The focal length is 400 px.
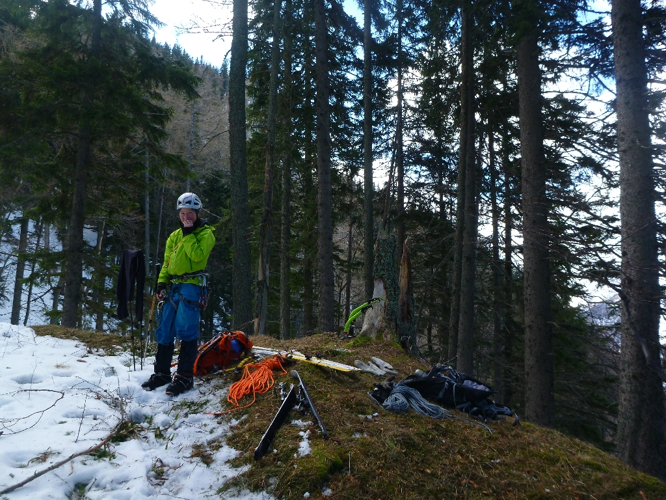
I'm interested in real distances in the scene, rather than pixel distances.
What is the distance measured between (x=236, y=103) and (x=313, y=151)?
24.0ft

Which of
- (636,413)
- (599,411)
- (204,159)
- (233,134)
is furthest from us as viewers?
(204,159)

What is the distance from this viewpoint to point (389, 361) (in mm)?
6320

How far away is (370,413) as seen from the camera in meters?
4.19

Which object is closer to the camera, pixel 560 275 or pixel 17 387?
pixel 17 387

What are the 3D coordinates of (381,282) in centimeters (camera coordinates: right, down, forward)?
(94, 64, 778)

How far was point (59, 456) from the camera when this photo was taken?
10.3 ft

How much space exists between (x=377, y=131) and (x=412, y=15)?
4276 millimetres

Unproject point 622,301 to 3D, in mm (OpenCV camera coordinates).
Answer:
(4168, 734, 5773)

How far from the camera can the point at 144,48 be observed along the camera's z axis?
11.6m

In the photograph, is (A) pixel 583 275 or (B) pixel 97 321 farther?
(B) pixel 97 321

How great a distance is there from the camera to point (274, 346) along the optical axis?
664cm

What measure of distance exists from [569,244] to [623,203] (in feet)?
4.15

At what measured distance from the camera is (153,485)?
3023mm

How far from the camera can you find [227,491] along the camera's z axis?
9.80ft

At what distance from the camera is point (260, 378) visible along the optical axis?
187 inches

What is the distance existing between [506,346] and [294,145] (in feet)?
38.0

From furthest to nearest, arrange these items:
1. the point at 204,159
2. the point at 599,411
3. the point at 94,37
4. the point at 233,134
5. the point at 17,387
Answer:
the point at 204,159 > the point at 599,411 > the point at 94,37 > the point at 233,134 > the point at 17,387

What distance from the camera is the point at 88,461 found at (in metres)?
3.19

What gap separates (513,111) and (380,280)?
7.67 meters

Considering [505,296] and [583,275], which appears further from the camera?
[505,296]

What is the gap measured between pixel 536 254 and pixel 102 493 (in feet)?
27.0

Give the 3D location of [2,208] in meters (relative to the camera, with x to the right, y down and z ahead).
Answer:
(-11.27, -1.43, 13.71)
